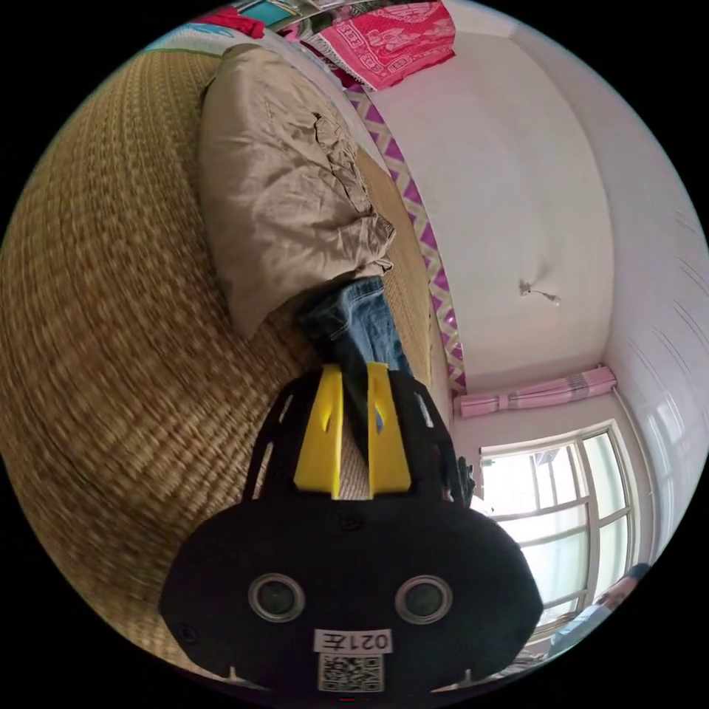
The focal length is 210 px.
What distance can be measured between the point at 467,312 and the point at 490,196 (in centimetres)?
138.8

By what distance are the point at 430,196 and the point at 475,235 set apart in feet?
2.053

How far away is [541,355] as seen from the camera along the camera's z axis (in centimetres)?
229.2

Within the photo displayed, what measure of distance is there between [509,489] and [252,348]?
306.5 centimetres

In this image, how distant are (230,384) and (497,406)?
3274 millimetres

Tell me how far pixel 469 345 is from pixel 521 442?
1.524 m

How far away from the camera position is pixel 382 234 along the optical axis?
369mm

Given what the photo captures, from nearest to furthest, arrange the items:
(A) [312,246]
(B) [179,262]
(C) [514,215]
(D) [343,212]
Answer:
(B) [179,262]
(A) [312,246]
(D) [343,212]
(C) [514,215]

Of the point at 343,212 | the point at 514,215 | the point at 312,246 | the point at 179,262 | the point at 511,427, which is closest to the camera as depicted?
the point at 179,262

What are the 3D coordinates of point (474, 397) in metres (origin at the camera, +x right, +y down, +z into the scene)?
(1.732, 0.539, 2.743)

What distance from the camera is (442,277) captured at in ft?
7.066

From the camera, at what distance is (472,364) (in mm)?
2761

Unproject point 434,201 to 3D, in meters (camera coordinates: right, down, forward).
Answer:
(0.800, -1.632, 1.671)

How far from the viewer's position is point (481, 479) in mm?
2046

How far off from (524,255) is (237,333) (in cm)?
273.6

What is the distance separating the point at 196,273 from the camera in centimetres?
11.2

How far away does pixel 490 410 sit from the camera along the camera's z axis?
2604 mm

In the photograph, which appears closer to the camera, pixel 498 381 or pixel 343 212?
pixel 343 212

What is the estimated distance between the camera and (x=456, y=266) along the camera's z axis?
2.040m

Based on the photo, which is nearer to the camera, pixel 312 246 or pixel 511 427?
pixel 312 246

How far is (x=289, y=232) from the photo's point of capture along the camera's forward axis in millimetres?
147

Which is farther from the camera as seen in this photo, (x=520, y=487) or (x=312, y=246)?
(x=520, y=487)

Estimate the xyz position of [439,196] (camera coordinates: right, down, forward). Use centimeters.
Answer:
(84.0, -167.5, 162.5)
